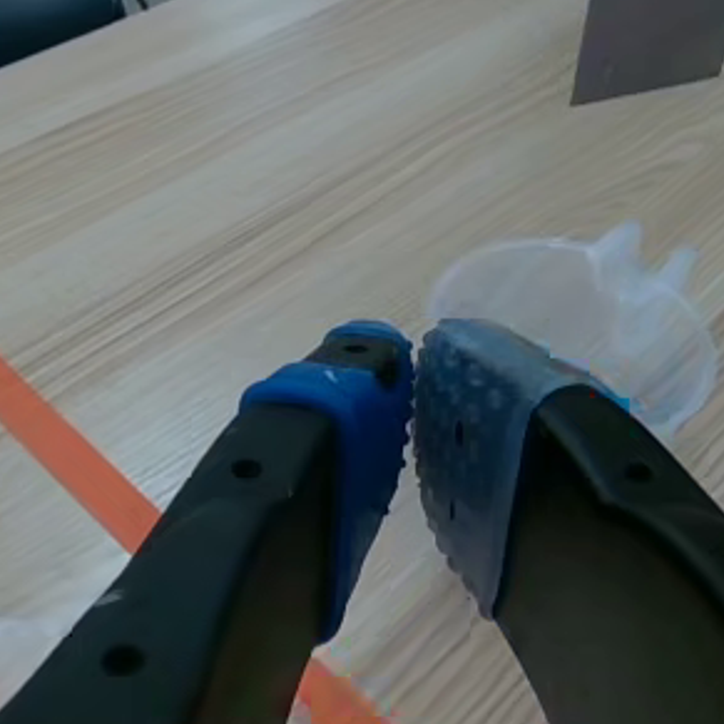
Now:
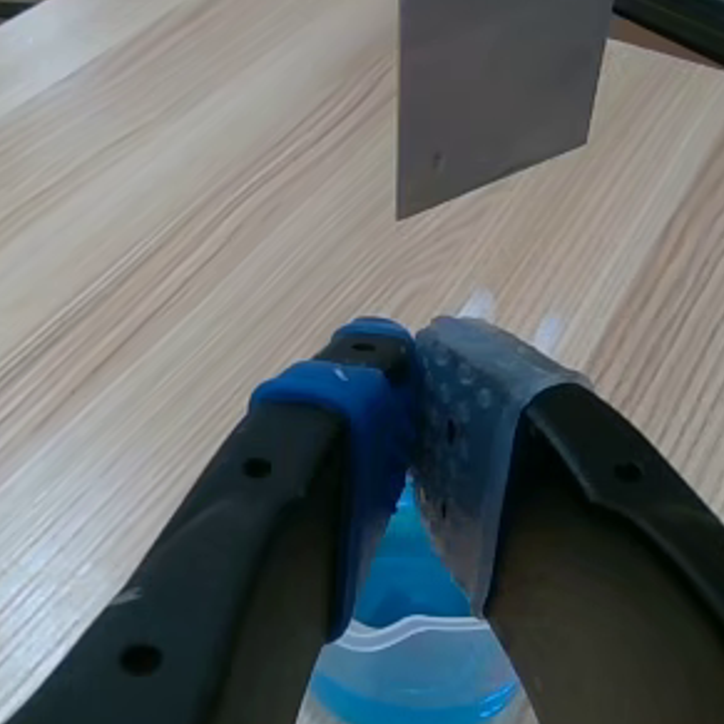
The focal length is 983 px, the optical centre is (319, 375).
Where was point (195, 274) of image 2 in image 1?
[393, 191]
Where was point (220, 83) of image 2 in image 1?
[439, 40]
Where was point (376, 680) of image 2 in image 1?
hidden
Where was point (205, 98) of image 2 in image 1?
[424, 51]
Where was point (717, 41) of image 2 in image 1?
out of view
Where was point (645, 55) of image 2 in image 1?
out of view
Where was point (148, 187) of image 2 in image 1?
[365, 116]
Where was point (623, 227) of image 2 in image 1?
out of view
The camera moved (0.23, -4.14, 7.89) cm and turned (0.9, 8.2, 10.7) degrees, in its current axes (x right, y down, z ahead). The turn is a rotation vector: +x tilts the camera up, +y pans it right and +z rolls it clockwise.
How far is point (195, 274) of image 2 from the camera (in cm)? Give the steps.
Same point in image 1: (393, 191)
Lens distortion: small
Corrected for the turn = (393, 191) rotated by (-0.9, -8.2, -10.7) degrees = (219, 209)
Disparity in y = 209 - 274 = -65 px
Pixels from centre = 209 - 375 = -166 px
Depth = (focal length * move down - pixels from centre * move ahead) / disparity = (983 * (-4.14) - (-166) * 7.89) / (-65) = (-4069.62 - (-1309.74)) / (-65) = -2759.88 / (-65) = 42.5 cm
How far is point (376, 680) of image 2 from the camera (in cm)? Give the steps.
Same point in image 1: hidden, so can't triangulate
Estimated depth ≈ 23.5 cm
